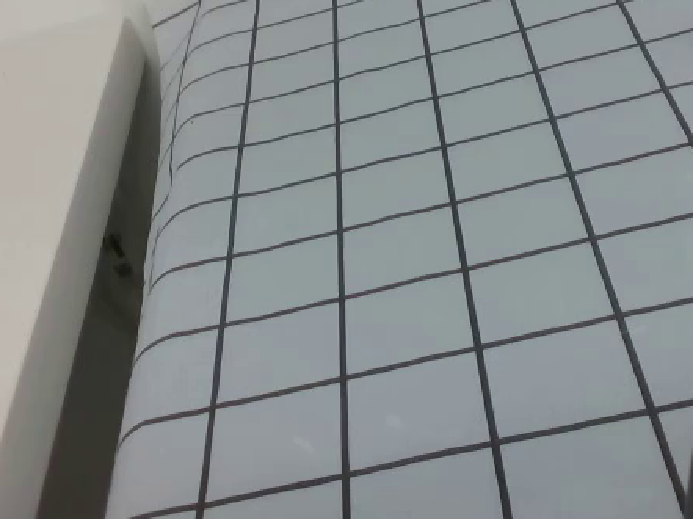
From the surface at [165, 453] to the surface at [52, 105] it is 29 centimetres.
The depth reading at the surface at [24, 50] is 61 centimetres.
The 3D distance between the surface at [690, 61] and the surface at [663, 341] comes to 16 centimetres.
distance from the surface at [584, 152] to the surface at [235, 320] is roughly 15 centimetres
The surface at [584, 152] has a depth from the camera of 38 centimetres.
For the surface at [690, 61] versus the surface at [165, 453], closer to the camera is the surface at [165, 453].
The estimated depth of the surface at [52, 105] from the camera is 55 centimetres.
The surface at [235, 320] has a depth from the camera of 37 centimetres.
